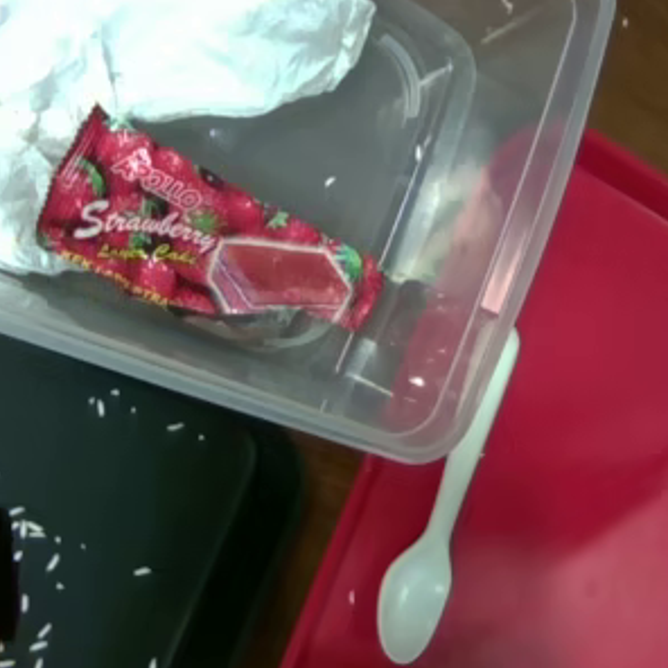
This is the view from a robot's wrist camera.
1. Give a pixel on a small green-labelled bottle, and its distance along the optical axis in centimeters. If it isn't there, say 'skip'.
skip
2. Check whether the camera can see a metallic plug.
no
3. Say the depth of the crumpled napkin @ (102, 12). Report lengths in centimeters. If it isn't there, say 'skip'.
26.6cm
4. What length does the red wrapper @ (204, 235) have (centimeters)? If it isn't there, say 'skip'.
13.2cm
